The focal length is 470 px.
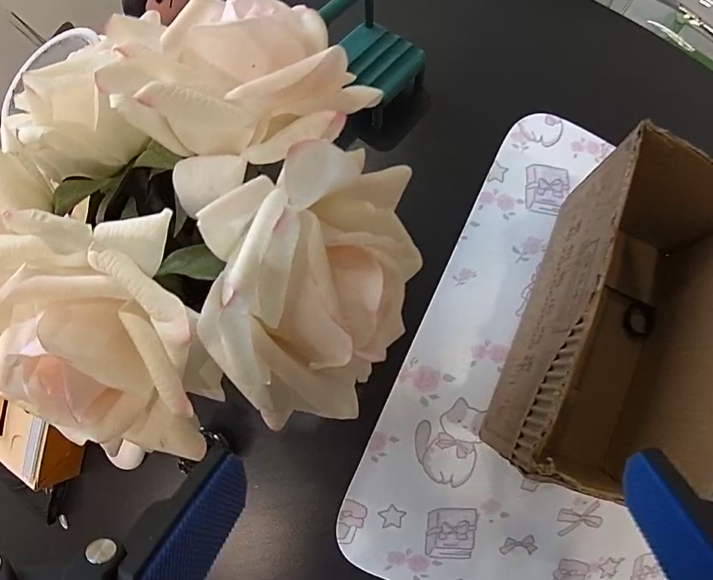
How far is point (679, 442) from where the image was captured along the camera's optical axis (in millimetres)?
210

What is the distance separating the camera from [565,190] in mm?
327

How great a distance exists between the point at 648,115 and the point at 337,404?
0.376 m

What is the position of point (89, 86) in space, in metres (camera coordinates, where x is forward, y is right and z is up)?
(0.130, -0.094, 0.069)

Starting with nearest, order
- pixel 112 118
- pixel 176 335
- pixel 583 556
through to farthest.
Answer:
pixel 176 335, pixel 112 118, pixel 583 556

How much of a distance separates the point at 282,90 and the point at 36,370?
0.340 feet

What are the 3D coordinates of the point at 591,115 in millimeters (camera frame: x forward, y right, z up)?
(338, 192, 152)

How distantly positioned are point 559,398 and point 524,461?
3.3 cm

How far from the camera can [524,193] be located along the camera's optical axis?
0.329 meters

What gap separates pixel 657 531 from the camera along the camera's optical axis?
0.077 metres

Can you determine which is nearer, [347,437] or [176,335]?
[176,335]

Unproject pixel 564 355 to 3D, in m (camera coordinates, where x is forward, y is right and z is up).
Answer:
(0.195, 0.094, -0.030)

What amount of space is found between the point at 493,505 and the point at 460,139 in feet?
0.900

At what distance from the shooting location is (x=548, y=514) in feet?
0.952

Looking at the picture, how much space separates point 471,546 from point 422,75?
35.6 cm

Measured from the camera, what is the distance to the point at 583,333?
184 mm

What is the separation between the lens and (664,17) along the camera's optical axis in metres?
0.699

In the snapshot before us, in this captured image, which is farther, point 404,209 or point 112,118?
point 404,209

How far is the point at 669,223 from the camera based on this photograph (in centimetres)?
26.9

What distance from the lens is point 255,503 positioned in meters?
0.306

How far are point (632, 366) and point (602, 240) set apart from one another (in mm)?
153

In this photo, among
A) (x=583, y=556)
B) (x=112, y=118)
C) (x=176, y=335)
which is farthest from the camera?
(x=583, y=556)

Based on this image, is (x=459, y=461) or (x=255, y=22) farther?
(x=459, y=461)
